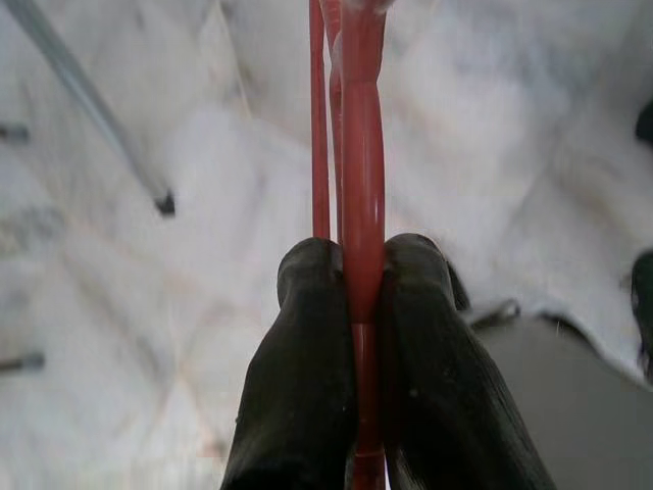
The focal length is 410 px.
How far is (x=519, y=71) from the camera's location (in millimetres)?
607

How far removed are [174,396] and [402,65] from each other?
64.6cm

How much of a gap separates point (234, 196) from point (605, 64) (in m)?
0.584

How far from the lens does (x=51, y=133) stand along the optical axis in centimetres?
70.7

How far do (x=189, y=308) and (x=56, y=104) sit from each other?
423 millimetres

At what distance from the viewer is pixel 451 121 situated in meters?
0.619

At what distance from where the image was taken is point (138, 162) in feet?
1.970

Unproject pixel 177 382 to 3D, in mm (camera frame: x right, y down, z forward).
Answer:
(-252, 224, 685)

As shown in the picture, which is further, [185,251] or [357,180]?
[185,251]

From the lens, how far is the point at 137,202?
685 millimetres

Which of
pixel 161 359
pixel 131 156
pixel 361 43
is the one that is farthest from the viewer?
pixel 161 359

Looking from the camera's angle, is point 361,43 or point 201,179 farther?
point 201,179

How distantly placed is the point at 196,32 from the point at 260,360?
2.429ft

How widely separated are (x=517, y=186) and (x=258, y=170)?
394mm

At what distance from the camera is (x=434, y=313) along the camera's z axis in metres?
0.066

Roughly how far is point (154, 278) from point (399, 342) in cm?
69.1

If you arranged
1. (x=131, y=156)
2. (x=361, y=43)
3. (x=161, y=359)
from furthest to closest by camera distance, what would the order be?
1. (x=161, y=359)
2. (x=131, y=156)
3. (x=361, y=43)

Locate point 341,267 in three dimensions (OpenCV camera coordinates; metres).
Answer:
(0.003, 0.004, 0.084)

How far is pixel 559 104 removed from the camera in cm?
60.0

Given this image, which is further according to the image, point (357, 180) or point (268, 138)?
point (268, 138)

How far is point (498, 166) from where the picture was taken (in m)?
0.611

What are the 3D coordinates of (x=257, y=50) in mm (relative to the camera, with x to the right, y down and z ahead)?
(-113, -315, 657)

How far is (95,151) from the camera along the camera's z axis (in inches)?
27.34
